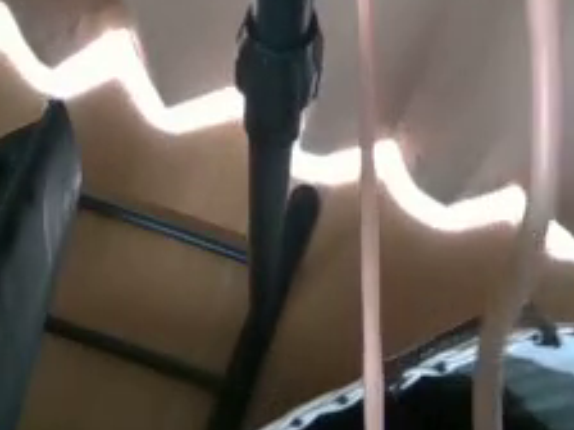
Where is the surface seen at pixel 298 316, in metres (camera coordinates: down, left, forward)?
(0.125, -0.016, 1.040)

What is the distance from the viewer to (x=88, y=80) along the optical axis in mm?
1079

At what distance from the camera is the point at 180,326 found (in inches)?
40.90

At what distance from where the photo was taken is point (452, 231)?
1113mm

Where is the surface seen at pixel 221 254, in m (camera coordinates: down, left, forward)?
(0.050, 0.080, 1.054)

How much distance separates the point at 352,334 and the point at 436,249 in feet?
0.561

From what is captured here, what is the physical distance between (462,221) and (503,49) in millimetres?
392

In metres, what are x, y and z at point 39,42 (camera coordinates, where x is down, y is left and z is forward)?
(-0.214, 0.305, 1.034)

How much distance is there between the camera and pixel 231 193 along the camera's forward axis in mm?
1067

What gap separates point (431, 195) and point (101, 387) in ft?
1.609

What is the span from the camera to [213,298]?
1045 millimetres

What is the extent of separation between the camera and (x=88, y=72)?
107.8cm

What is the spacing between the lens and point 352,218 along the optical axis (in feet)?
3.496

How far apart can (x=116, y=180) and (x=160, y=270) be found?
5.00 inches

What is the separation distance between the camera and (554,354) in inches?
27.39

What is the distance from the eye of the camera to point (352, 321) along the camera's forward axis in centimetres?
104.1
